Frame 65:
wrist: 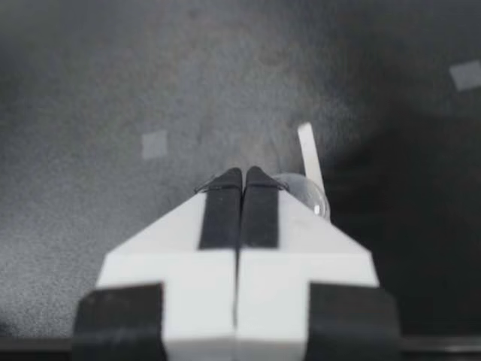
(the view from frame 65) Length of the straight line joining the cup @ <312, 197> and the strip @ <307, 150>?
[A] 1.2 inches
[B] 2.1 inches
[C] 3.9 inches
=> [B] 2.1 inches
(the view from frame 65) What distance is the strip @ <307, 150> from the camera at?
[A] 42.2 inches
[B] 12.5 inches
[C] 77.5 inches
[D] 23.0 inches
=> [B] 12.5 inches
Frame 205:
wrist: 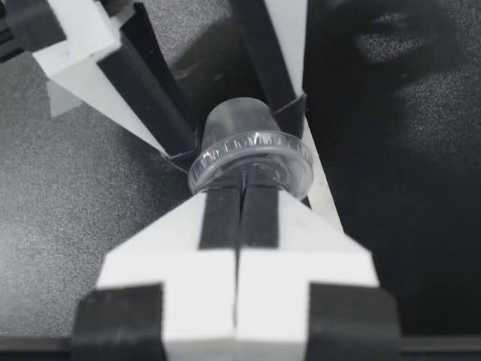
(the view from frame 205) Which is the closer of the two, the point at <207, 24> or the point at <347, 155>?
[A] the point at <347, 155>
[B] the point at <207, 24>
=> [A] the point at <347, 155>
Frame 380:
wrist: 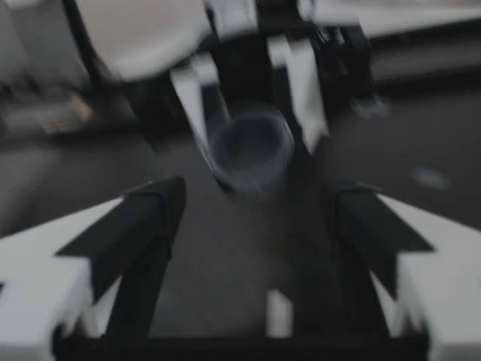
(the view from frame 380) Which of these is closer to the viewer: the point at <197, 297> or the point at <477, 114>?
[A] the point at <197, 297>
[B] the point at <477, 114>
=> [A] the point at <197, 297>
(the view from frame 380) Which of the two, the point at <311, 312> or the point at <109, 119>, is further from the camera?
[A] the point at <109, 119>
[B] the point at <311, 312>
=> [A] the point at <109, 119>
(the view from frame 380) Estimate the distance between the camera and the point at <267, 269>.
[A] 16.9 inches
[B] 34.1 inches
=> [A] 16.9 inches
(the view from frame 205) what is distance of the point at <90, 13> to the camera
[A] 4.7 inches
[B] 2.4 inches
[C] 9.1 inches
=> [A] 4.7 inches
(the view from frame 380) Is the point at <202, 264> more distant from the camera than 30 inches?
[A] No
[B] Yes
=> [A] No
